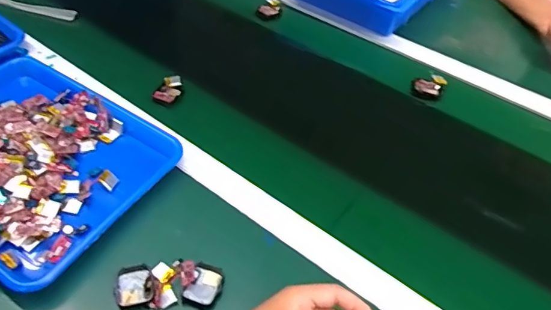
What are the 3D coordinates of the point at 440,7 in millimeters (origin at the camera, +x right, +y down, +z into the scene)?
(315, -286, 913)

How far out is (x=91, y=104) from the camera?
24.99 inches

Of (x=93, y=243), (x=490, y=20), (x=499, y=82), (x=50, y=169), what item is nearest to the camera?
(x=93, y=243)

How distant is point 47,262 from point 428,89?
0.575 m

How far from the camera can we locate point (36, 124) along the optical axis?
589 millimetres

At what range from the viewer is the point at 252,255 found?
566 millimetres

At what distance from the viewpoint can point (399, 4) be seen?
2.623ft

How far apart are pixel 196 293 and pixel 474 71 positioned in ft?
1.957

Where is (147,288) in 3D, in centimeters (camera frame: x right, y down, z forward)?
(-13.1, 13.5, 48.2)

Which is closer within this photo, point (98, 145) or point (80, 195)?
point (80, 195)

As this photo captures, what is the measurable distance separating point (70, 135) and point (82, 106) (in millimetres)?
57

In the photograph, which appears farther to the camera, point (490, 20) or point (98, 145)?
point (490, 20)

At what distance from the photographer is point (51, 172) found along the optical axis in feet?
1.843

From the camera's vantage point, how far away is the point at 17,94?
669mm

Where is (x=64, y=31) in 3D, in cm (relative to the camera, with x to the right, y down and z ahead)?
(-37.3, -21.9, 80.0)

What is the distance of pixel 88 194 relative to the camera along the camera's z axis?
0.550 metres

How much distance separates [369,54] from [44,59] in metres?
0.559

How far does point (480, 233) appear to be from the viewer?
869mm

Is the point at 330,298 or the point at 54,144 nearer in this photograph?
the point at 330,298

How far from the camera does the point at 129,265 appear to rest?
49.9cm

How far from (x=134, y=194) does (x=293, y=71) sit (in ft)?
2.567

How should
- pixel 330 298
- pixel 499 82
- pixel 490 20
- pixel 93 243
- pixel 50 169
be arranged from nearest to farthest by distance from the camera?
pixel 330 298, pixel 93 243, pixel 50 169, pixel 499 82, pixel 490 20
